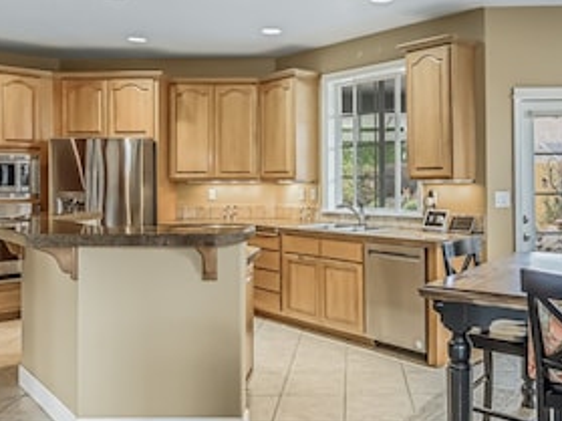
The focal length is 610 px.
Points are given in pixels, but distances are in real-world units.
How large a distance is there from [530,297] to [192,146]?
4.60 m

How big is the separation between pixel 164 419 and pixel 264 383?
3.16ft

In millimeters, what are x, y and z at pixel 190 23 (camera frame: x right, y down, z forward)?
(-733, -1561, 5064)

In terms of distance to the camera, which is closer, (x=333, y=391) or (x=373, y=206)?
(x=333, y=391)

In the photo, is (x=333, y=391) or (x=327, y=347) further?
(x=327, y=347)

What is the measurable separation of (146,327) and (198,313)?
268 millimetres

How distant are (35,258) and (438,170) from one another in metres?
2.78

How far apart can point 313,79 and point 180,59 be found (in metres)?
1.52

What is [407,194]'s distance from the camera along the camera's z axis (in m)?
5.23

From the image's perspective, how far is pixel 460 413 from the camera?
2465mm

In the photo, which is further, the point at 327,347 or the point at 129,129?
the point at 129,129

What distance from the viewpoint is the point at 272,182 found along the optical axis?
20.4 ft

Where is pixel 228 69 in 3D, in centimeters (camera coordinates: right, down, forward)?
(-53, -150, 644)

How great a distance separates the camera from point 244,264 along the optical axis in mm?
3184

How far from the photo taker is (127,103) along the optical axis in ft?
20.1

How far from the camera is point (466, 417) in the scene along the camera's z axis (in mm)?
2481

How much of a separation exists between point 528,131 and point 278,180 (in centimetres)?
252

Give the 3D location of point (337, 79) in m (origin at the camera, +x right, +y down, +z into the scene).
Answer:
(0.55, -1.26, 5.72)

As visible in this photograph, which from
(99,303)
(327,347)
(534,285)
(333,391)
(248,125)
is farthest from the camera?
(248,125)

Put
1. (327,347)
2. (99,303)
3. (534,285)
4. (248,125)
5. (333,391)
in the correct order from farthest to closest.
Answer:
1. (248,125)
2. (327,347)
3. (333,391)
4. (99,303)
5. (534,285)

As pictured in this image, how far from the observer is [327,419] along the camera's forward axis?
3.37m

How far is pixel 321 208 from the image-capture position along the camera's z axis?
19.6 ft

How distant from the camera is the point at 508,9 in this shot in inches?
170
